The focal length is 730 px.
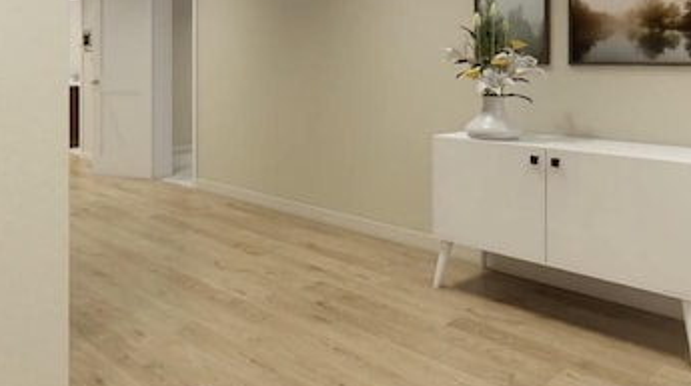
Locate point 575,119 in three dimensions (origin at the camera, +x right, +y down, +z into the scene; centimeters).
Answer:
(111, -36, 355)

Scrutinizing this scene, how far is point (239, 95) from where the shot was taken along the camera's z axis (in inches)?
229

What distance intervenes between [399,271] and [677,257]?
1580 millimetres

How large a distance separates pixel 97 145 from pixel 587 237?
5.62 m

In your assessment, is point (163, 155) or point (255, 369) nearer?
point (255, 369)

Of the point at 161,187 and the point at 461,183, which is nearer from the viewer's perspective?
the point at 461,183

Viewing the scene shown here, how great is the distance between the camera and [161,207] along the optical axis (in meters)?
5.66

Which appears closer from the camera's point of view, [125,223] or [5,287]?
[5,287]

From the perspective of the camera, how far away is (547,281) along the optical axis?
12.1ft

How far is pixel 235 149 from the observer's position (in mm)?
5904

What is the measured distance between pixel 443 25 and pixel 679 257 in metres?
1.99

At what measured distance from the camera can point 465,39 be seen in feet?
13.2

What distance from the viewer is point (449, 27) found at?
4102mm

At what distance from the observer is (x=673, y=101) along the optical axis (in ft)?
10.4

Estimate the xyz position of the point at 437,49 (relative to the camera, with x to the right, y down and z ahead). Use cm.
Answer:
(52, -82, 418)

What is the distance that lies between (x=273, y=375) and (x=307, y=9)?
3.15 metres

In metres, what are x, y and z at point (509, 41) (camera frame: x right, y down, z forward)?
(0.83, -0.77, 3.71)

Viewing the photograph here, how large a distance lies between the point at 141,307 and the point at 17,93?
2.17 m

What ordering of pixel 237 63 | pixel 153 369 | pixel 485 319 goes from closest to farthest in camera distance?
pixel 153 369
pixel 485 319
pixel 237 63

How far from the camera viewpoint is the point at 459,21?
4.04 m

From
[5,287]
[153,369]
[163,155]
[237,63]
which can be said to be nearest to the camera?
[5,287]

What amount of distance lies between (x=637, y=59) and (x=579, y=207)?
798 millimetres

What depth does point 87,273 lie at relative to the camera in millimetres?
3864
